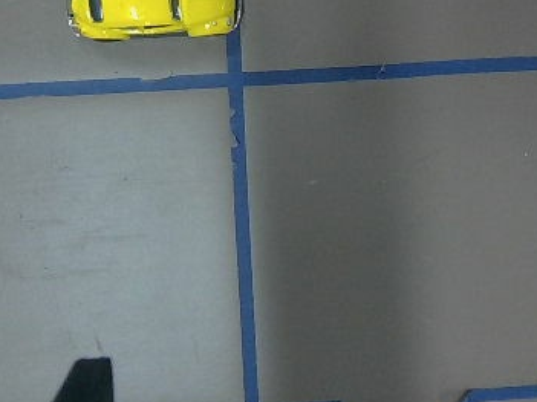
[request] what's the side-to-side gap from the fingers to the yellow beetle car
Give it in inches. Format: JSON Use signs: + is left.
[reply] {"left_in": 2.4}
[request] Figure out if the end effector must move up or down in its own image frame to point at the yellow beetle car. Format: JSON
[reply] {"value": "up"}
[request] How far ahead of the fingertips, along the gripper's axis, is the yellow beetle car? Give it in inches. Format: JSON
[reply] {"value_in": 11.7}
